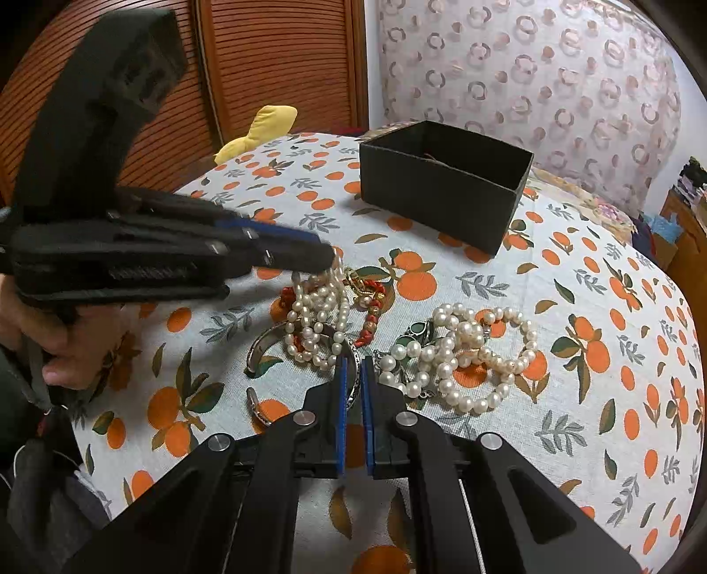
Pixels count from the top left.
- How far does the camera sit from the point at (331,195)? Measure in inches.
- 9.8 in
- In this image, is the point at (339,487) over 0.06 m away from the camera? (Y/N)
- Y
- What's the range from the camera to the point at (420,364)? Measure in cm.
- 12.6 cm
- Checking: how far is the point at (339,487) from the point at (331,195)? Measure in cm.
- 23.6 cm
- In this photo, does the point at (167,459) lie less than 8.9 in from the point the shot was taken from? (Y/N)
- Y
